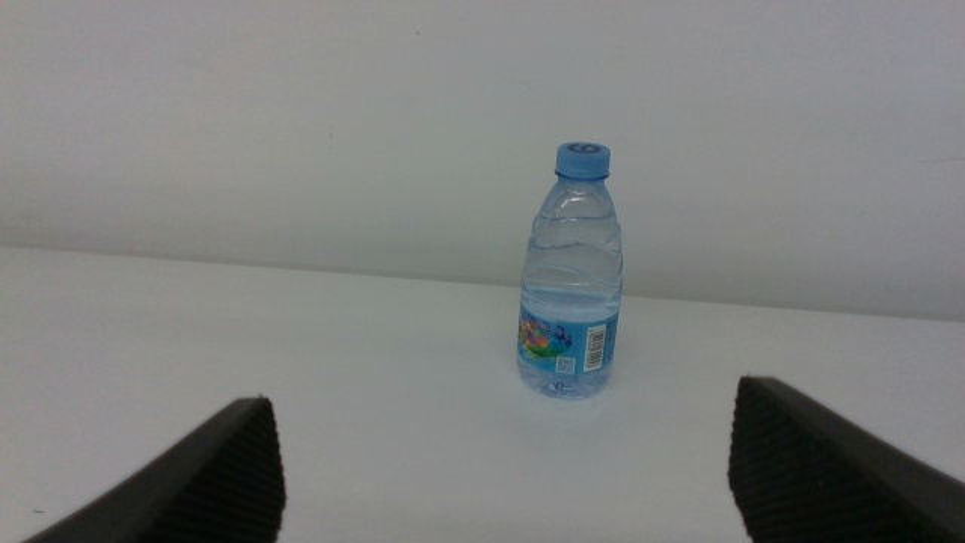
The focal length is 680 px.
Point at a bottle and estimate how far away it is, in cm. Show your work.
Pixel: (570, 288)
Edges: (564, 397), (582, 141)
Span in pixels = sqrt((582 - 564)^2 + (397 - 141)^2) = 257 px
Actual span ≈ 17.3 cm
Distance from the camera = focal length * actual span / span in pixels = 680 * 17.3 / 257 = 45.8 cm
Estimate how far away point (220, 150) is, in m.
0.654
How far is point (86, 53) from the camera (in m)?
0.620
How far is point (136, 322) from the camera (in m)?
0.534
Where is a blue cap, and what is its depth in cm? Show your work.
Pixel: (581, 157)
Edges: (557, 161), (608, 161)
Span in pixels = 608 - 557 = 51 px
Actual span ≈ 3.2 cm
Distance from the camera = focal length * actual span / span in pixels = 680 * 3.2 / 51 = 42.7 cm
